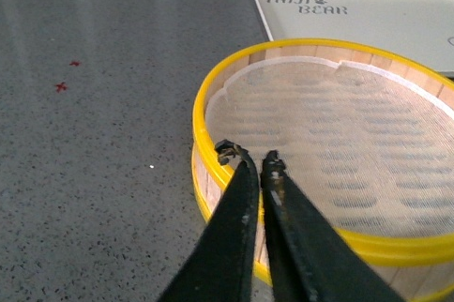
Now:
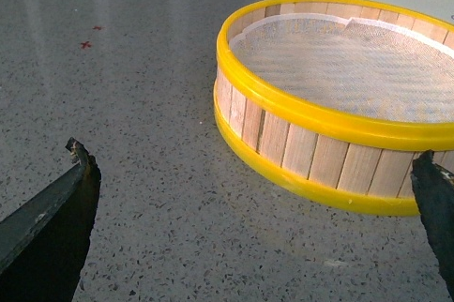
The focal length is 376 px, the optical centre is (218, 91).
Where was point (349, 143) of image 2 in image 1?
hidden
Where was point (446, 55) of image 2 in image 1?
[440, 110]
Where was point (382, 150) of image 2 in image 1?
hidden
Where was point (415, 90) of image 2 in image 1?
[405, 154]
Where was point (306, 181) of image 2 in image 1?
hidden
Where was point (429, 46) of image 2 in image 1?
[422, 97]
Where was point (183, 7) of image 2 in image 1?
[167, 32]
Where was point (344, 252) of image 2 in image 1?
out of view
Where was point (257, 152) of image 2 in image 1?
hidden
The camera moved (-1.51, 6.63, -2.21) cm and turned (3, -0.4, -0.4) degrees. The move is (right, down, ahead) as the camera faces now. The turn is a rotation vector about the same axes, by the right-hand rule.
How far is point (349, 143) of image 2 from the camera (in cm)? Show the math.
Match in image 1: hidden, so can't triangulate
Depth ≈ 21.0 cm
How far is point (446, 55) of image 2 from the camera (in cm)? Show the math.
Match in image 1: (440, 110)
Lens distortion: small
Corrected for the turn = (440, 110) rotated by (-3, 0.4, 0.4) degrees = (444, 132)
Disparity in y = 132 − 55 = 77 px
Pixels from centre = 132 − 91 = 41 px
Depth = (focal length × move down − pixels from centre × move ahead) / disparity = (376 × 6.63 − 41 × (-2.21)) / 77 = (2492.88 − (-90.61)) / 77 = 2583.49 / 77 = 33.6 cm
